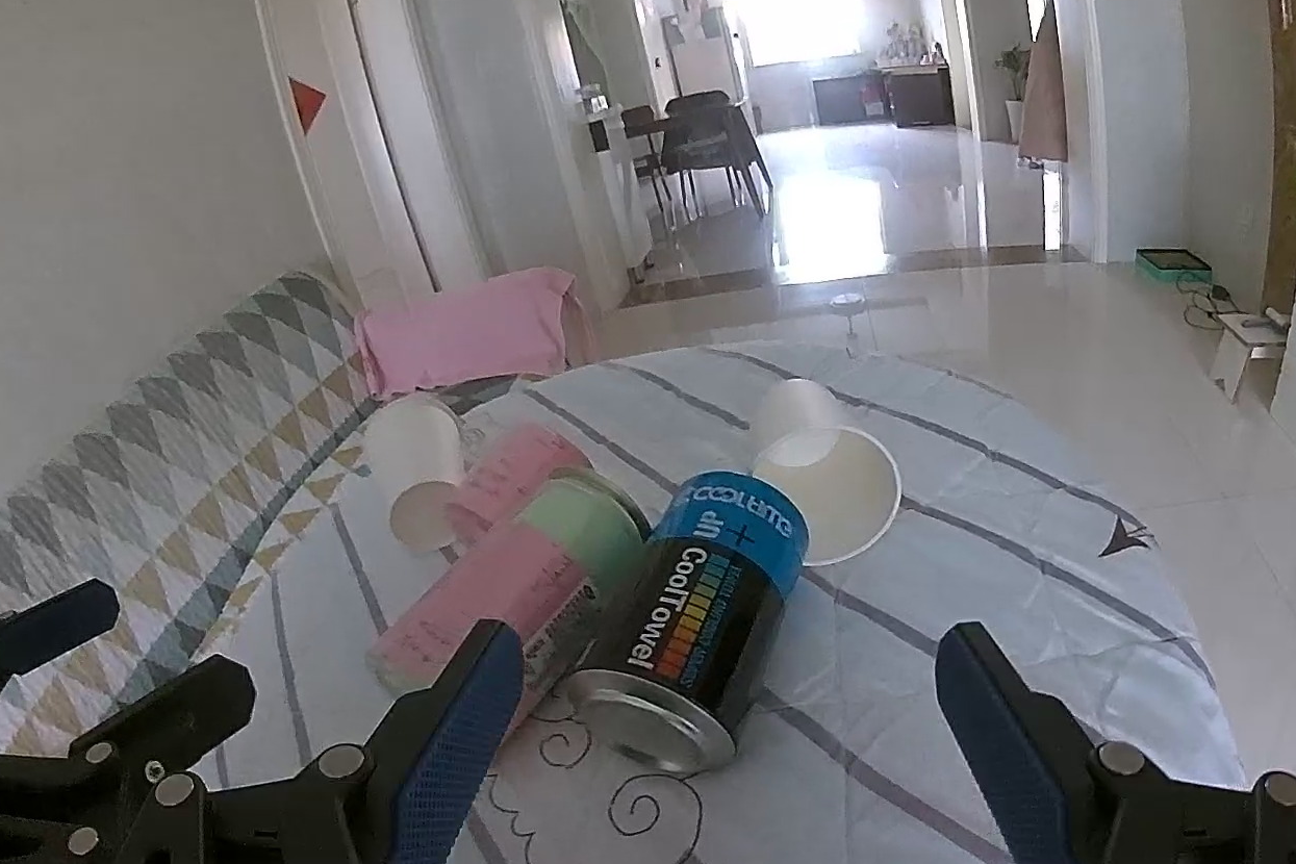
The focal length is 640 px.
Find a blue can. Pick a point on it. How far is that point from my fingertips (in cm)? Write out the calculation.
Where the fingertips would meet: at (732, 643), depth ≈ 12.9 cm
Blue can: at (665, 684), depth ≈ 19.5 cm
Forward = object depth - fingertip depth = 19.5 - 12.9 = 6.6 cm
Right of the fingertips ≈ -2.1 cm
Down from the fingertips ≈ 3.2 cm
Total distance = sqrt(forward^2 + right^2 + down^2) = sqrt(6.6^2 + (-2.1)^2 + 3.2^2) = 7.6 cm
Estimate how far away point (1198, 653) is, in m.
0.213
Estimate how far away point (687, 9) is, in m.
4.370
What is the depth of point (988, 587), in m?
0.266
